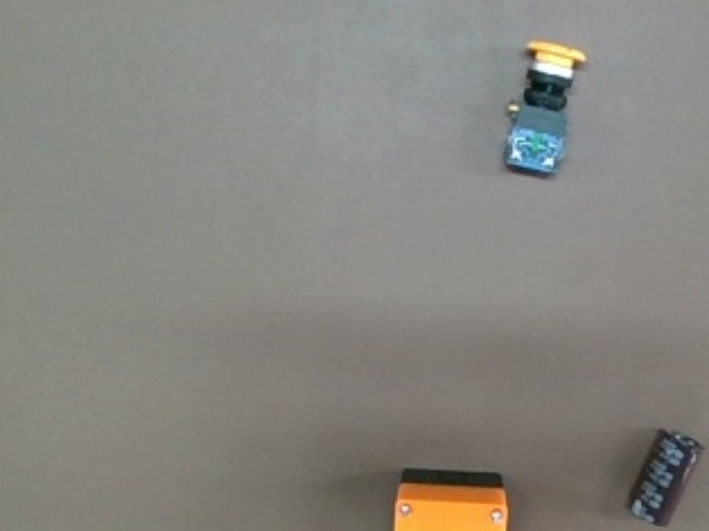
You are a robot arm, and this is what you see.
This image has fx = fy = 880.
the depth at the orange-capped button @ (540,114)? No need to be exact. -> 0.55m
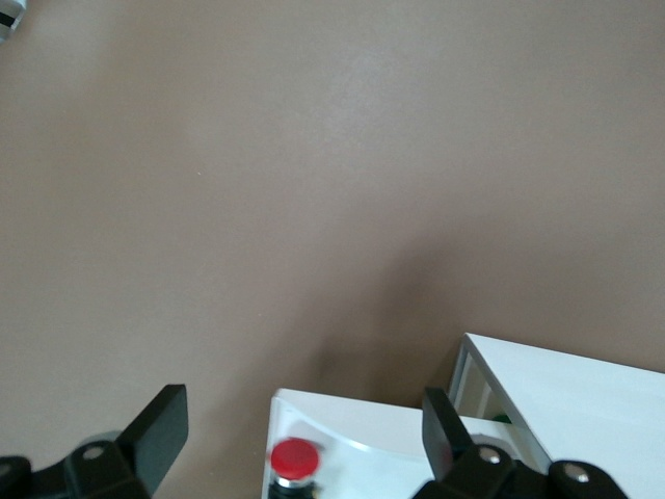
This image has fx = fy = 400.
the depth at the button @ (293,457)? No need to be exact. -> 0.30m
